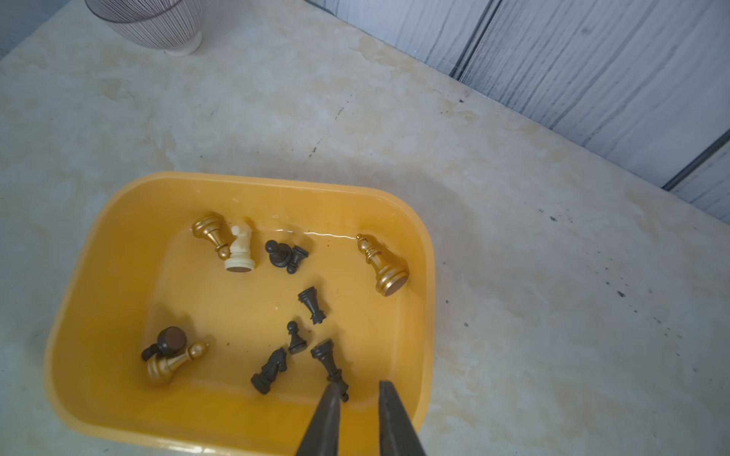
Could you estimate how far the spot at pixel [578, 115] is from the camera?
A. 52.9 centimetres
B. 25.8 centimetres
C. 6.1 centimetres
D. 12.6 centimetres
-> B.
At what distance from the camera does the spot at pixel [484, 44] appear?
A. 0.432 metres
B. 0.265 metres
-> B.
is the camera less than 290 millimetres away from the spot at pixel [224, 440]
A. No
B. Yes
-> B.
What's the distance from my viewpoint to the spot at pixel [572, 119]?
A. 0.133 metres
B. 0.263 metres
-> B.
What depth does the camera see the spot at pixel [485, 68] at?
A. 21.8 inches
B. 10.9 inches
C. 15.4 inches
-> B.
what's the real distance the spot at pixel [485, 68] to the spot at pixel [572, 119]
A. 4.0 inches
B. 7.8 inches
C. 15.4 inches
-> A.
